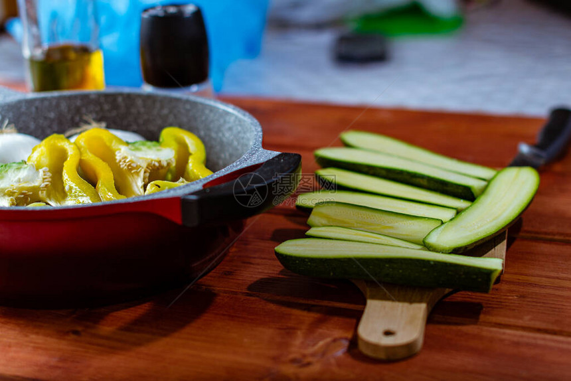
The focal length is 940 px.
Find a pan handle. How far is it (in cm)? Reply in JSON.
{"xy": [243, 193], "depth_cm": 63.4}
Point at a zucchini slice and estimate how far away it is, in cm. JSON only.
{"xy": [387, 264], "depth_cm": 69.8}
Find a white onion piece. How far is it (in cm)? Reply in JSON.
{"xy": [119, 135], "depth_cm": 86.8}
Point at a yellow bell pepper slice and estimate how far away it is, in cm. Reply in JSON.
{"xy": [121, 163], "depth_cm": 76.7}
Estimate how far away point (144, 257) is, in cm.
68.6
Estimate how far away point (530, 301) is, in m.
0.722
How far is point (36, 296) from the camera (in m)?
0.697
